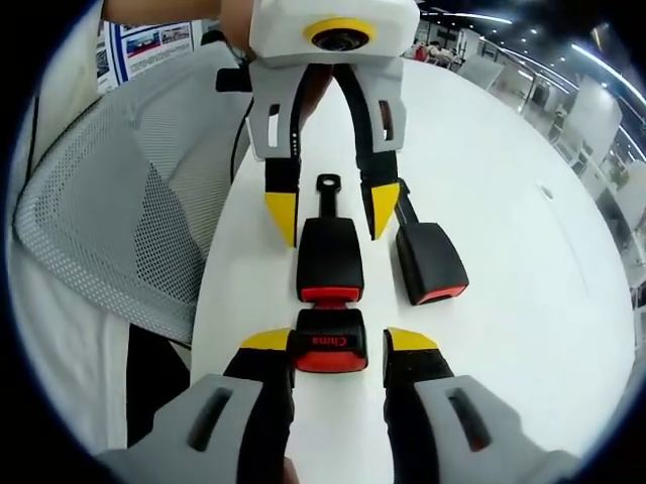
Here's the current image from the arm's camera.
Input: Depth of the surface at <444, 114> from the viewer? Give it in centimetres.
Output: 39.8 centimetres
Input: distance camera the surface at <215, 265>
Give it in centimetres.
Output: 19.1 centimetres
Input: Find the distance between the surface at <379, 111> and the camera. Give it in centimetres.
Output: 11.5 centimetres
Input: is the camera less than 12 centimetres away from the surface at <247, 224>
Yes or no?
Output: No
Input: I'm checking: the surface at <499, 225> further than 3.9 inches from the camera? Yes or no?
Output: Yes
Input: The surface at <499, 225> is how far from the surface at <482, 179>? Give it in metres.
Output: 0.092 metres
